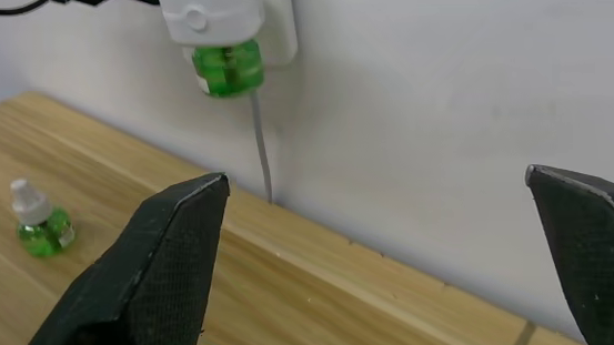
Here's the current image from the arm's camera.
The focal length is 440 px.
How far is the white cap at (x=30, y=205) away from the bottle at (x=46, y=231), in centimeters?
3 cm
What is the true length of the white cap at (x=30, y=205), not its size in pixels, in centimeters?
5 cm
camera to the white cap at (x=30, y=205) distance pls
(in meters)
0.39 m
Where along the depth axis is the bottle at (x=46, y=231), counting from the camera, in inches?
16 in
